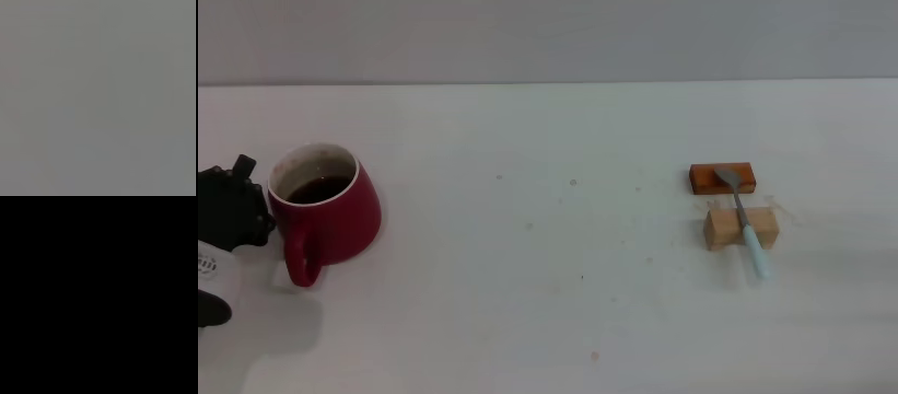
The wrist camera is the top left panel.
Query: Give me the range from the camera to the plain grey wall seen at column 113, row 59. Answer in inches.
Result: 14.9 inches
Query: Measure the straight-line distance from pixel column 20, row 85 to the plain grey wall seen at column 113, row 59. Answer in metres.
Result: 0.070 metres
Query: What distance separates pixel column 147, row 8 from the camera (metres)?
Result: 0.377 metres
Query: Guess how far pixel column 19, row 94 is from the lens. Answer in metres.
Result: 0.374 metres
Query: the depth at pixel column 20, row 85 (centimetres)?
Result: 37.4 centimetres
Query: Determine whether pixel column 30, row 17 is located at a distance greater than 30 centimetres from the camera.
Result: yes
